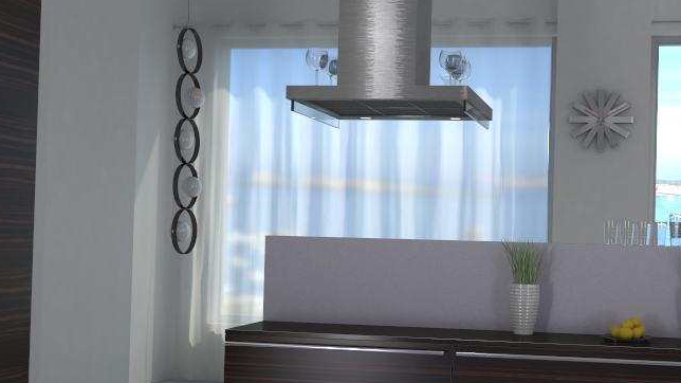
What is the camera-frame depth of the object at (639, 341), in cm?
440.9
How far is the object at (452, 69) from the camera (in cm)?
505.8
